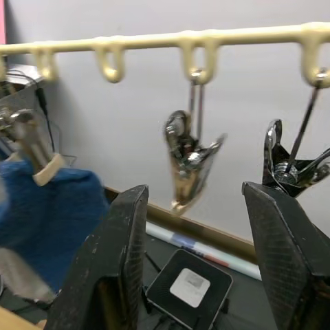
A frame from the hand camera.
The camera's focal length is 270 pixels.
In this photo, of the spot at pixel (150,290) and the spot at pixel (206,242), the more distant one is the spot at pixel (206,242).
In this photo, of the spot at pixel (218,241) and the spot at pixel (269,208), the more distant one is the spot at pixel (218,241).
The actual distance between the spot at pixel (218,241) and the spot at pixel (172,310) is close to 321mm.
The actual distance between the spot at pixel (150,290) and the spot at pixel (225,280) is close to 262mm.
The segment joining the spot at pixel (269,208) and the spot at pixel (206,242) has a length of 1047mm.
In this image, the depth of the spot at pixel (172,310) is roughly 851mm.
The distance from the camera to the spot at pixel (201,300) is 872mm.
